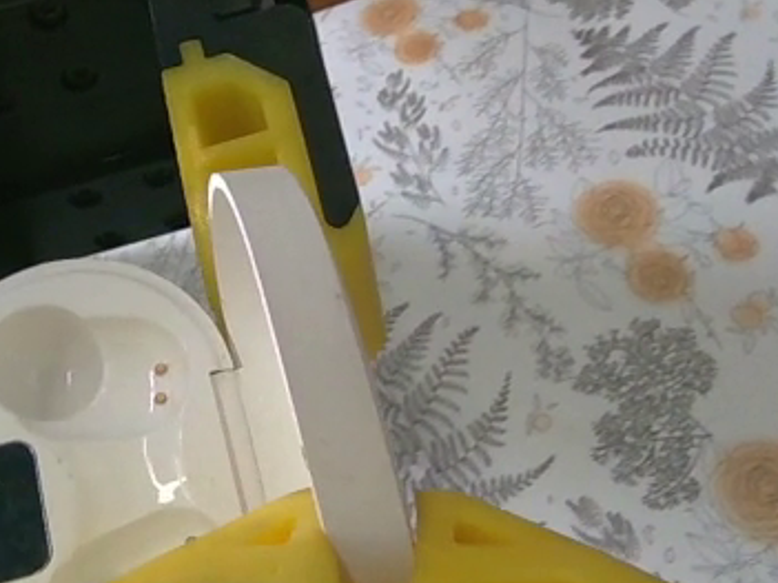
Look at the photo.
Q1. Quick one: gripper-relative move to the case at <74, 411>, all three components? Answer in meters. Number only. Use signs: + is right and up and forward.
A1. (-0.038, 0.001, 0.020)

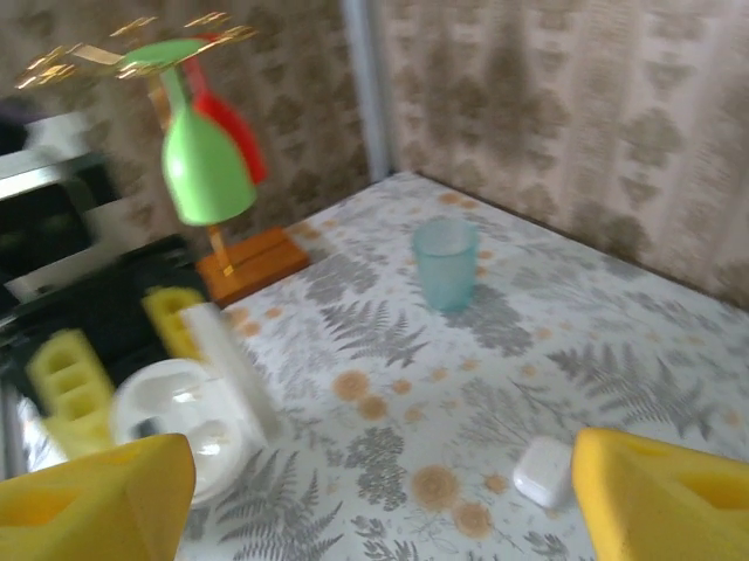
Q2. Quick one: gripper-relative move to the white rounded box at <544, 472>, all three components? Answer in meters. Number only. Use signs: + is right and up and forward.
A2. (0.140, -0.235, 0.205)

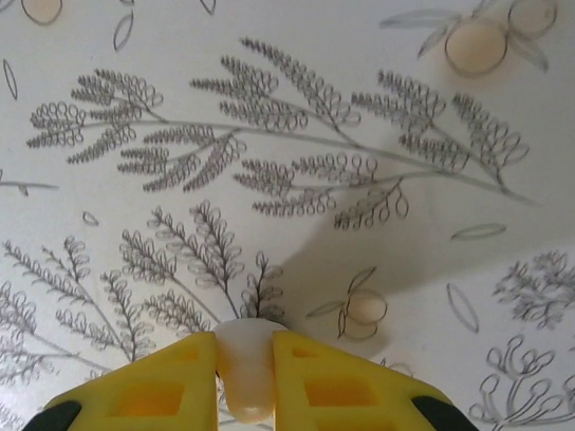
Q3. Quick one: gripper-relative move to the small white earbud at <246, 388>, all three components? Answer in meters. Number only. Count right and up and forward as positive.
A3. (0.000, -0.004, -0.006)

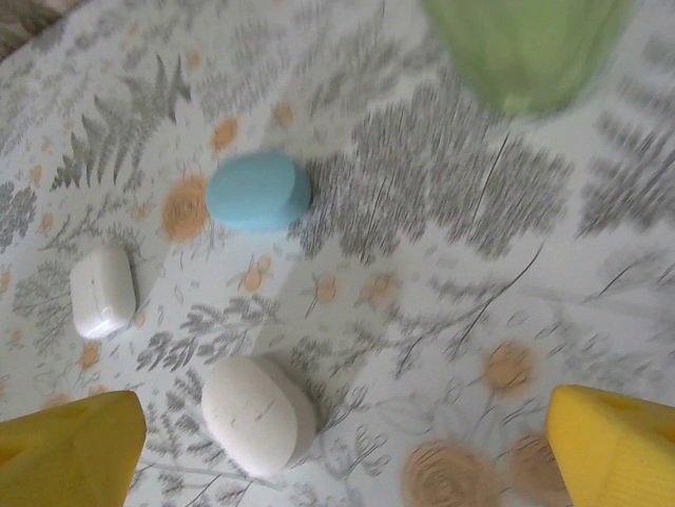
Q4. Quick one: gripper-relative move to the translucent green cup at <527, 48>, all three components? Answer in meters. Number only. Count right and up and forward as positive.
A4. (0.064, 0.076, 0.088)

